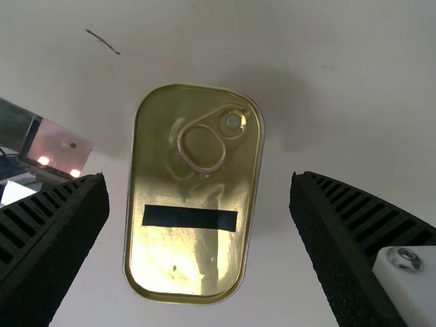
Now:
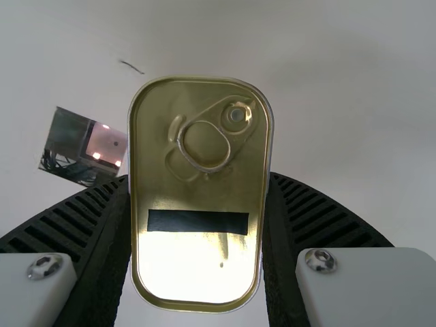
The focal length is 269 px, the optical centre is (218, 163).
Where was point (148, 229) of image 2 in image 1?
moved
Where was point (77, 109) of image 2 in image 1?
[16, 92]
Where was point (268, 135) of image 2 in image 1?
moved
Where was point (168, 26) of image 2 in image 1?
out of view
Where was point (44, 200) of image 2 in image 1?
out of view
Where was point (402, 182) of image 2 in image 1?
out of view
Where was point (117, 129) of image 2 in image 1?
[76, 126]
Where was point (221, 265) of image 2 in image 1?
moved
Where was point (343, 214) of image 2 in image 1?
on the gripper
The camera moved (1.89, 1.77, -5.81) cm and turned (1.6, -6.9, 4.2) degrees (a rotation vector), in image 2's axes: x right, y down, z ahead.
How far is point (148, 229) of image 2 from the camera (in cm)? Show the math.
Same point in image 1: it moved, so can't triangulate
Depth ≈ 10.6 cm
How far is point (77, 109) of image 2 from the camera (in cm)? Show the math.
Same point in image 1: (16, 92)
Lens distortion: small
Without the rotation = (16, 92) rotated by (-1.6, 6.9, -4.2) degrees = (60, 118)
Disparity in x = 60 - 77 = -17 px
Pixels from centre = 60 - 218 = -158 px
Depth = (focal length · move right - pixels from centre · move ahead) / disparity = (269 · 1.89 - (-158) · (-5.81)) / (-17) = (508.41 - 917.98) / (-17) = -409.57 / (-17) = 24.1 cm
